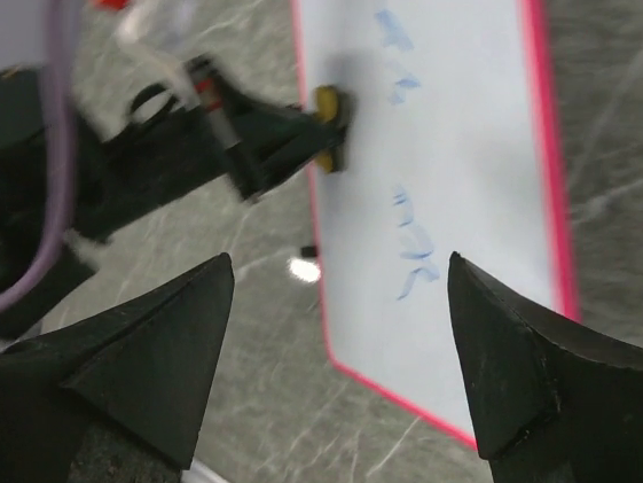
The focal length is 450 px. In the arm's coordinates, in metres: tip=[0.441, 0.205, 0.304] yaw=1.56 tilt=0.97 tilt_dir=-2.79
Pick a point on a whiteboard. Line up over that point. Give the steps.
Whiteboard: at (417, 24)
Spot straight below the gripper: (452, 243)
Offset right in the picture ≈ -0.022 m
Offset up in the picture ≈ 0.136 m
Picture right, in the arm's axes = (cos(yaw), sin(yaw)) = (cos(1.56), sin(1.56)) = (0.011, 1.000)
Picture up, in the arm's axes = (-sin(yaw), cos(yaw)) = (-1.000, 0.011)
Move = offset right * picture right + offset up * picture up = -0.022 * (0.011, 1.000) + 0.136 * (-1.000, 0.011) = (-0.136, -0.021) m
Goal = tip + move = (0.441, 0.205) + (-0.136, -0.021) = (0.305, 0.184) m
Length of the move = sqrt((-0.136)^2 + (-0.021)^2) = 0.138 m
Lined up already (within 0.02 m)? 0.138 >= 0.02, so no
